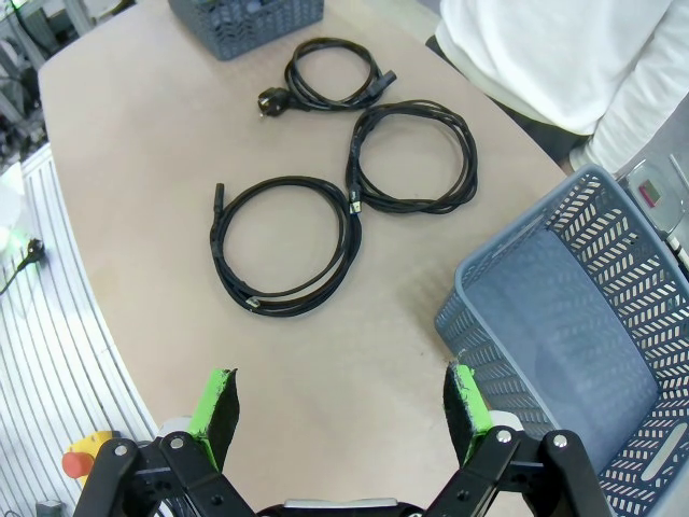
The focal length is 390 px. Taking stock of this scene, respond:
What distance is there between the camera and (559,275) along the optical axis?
16.43 inches

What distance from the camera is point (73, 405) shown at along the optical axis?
1.604 feet

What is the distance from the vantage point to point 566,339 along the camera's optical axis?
392mm

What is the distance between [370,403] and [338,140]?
1.046 ft

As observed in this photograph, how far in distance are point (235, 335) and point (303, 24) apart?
0.505 m

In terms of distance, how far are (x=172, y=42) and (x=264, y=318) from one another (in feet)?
1.728

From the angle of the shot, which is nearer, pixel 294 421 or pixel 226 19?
pixel 294 421

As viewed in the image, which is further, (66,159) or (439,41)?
(439,41)

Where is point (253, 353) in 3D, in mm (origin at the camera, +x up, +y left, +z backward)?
(-89, 95, -389)

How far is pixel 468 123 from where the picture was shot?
0.496m

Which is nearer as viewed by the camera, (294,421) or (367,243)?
(294,421)

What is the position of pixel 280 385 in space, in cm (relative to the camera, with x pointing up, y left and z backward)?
(-11.9, 6.5, -37.9)

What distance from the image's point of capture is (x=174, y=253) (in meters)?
0.426

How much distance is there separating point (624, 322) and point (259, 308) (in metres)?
0.435

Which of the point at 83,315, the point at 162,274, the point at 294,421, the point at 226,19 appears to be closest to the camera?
the point at 294,421

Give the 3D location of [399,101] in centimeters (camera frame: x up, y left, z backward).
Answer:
(23.2, -7.7, -50.6)

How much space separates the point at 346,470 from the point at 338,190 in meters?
0.305

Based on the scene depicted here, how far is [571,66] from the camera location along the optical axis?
0.409m

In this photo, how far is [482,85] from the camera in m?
0.526

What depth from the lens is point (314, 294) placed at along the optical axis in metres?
0.398

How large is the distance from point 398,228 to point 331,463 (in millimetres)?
264

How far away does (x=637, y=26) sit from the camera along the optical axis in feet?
0.994

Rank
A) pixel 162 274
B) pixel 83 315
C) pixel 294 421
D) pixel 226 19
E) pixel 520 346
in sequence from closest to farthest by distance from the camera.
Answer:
pixel 294 421 < pixel 520 346 < pixel 162 274 < pixel 226 19 < pixel 83 315
